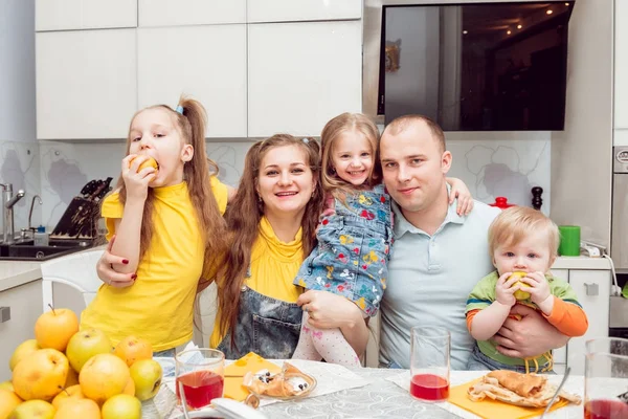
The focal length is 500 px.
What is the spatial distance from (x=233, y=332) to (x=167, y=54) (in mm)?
1635

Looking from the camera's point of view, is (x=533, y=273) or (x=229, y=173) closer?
(x=533, y=273)

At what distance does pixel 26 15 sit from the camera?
2.85m

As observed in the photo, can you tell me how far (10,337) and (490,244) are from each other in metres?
1.74

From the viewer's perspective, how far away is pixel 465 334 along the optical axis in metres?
1.53

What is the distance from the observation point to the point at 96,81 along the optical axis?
8.64ft

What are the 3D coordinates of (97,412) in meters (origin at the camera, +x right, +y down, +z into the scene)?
(-0.31, 0.29, 0.71)

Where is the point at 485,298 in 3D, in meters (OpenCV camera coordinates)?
(0.48, 0.25, 1.40)

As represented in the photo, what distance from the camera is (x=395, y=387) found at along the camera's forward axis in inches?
39.3

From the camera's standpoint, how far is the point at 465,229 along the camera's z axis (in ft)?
5.22

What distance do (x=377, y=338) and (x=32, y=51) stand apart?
2.52m

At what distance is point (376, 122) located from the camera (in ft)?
9.20

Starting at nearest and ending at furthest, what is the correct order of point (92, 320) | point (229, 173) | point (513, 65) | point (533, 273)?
1. point (533, 273)
2. point (92, 320)
3. point (513, 65)
4. point (229, 173)

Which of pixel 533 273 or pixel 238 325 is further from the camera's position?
pixel 238 325

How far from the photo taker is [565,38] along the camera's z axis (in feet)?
8.03

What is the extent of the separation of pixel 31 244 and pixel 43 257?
0.45 metres

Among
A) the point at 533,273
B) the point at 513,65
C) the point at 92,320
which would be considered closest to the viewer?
the point at 533,273

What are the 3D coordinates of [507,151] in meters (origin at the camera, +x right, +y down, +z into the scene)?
(1.09, -0.33, 2.81)

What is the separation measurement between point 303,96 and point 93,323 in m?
1.51

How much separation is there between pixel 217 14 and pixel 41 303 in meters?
1.60

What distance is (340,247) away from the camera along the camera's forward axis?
4.87ft

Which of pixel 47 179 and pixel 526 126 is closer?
pixel 526 126

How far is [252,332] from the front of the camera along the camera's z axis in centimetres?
155
